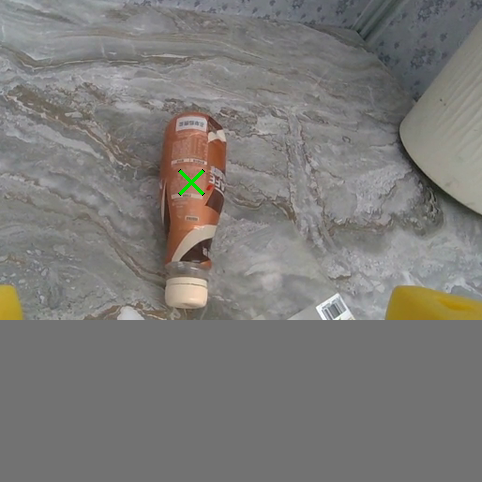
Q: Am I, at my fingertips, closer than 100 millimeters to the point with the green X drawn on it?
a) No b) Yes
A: a
